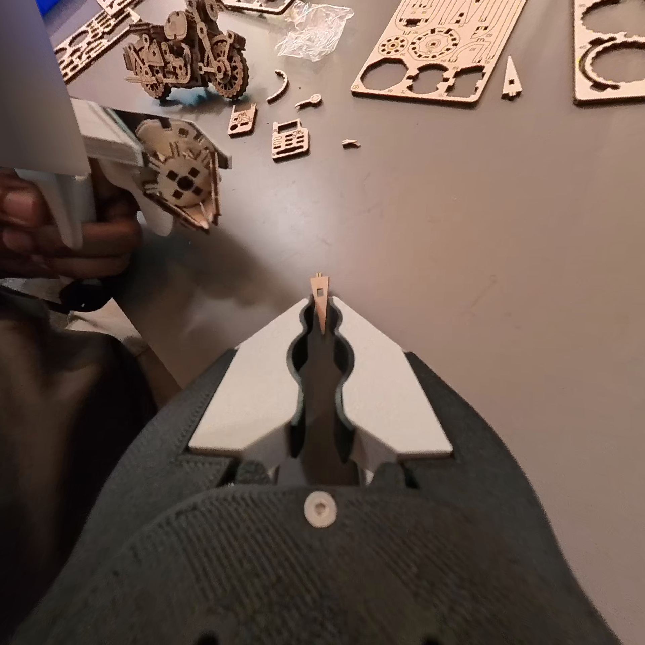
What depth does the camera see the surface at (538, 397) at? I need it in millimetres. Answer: 121 mm
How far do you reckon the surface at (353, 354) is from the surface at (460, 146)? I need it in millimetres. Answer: 161 mm
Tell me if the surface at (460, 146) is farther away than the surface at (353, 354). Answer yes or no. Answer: yes
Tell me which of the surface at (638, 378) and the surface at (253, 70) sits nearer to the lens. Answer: the surface at (638, 378)
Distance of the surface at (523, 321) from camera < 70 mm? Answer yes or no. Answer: no
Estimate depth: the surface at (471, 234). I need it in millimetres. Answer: 150 mm
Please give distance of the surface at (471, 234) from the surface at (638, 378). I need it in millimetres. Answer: 95 mm
